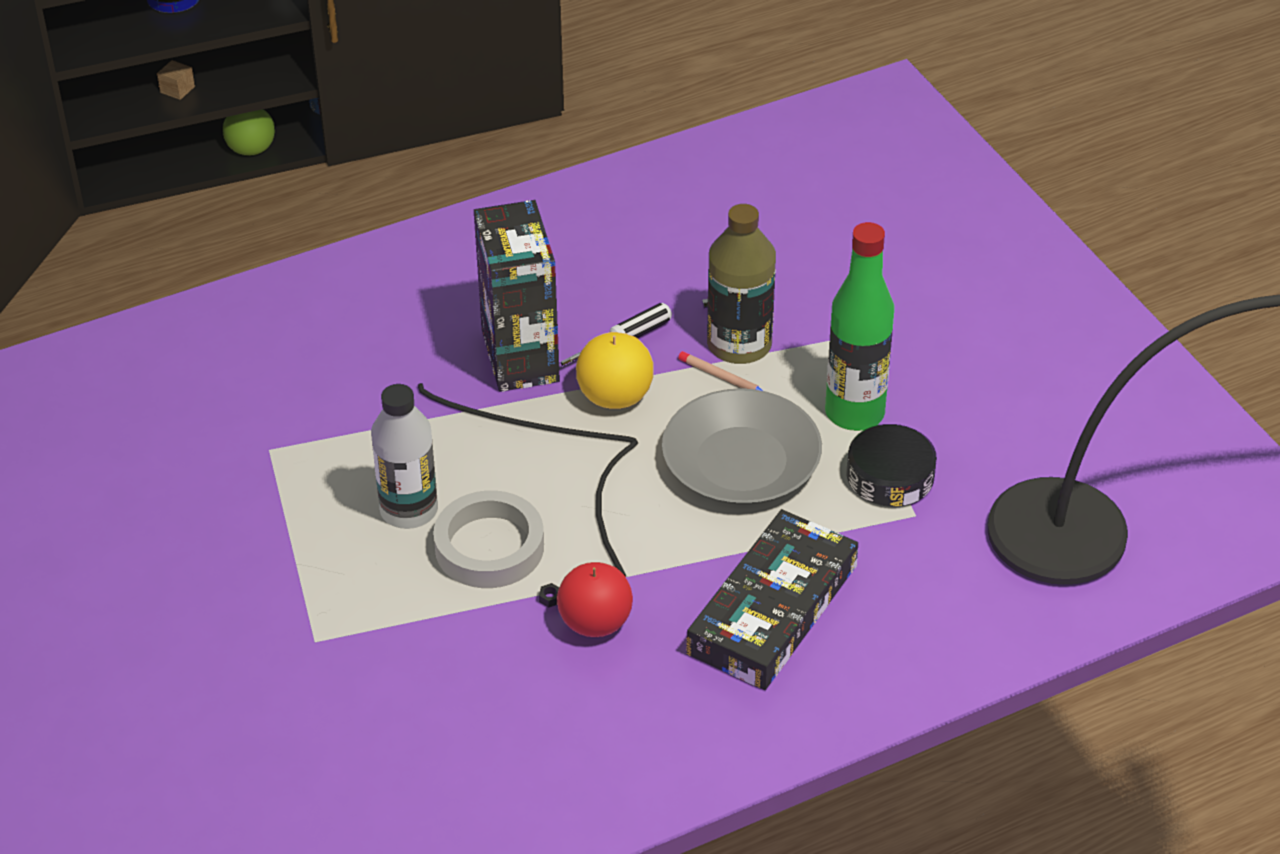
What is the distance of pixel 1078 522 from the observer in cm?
236.0

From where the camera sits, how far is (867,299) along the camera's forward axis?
2.36 m

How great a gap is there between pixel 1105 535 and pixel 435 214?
2.685 feet

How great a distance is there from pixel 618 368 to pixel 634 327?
11.6 cm

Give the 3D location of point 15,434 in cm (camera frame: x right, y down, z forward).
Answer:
(-61.6, 0.7, 247.6)

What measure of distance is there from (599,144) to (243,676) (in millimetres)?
2093

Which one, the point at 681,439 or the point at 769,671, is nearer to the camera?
the point at 769,671

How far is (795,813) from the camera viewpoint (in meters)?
3.24

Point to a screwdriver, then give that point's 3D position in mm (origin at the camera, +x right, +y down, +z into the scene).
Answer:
(637, 324), at (-3, -104, 2553)

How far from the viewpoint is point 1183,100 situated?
4284 mm

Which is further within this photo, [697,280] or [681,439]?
[697,280]

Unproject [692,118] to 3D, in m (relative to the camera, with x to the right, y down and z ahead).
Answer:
(0.089, -0.523, 4.257)

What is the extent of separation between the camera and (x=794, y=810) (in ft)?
10.63

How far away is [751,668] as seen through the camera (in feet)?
7.32

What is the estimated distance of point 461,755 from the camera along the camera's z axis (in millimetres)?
2193

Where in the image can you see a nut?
(546, 591)

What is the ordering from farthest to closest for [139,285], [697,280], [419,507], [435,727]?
1. [139,285]
2. [697,280]
3. [419,507]
4. [435,727]

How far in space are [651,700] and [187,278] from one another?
194.7 centimetres

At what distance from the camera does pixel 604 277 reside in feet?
8.64
